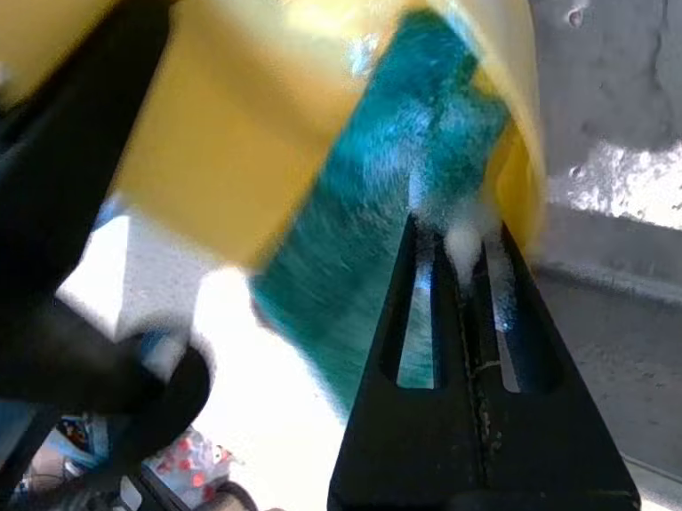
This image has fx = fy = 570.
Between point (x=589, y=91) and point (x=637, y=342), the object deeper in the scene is point (x=589, y=91).
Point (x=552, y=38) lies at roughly 38.1 centimetres from the camera.
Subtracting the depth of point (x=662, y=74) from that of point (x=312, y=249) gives -18.8 centimetres.
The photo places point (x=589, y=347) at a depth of 30.7 centimetres.
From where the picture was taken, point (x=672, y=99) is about 33.8 centimetres away.
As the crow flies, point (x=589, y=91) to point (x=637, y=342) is 17.2 centimetres.
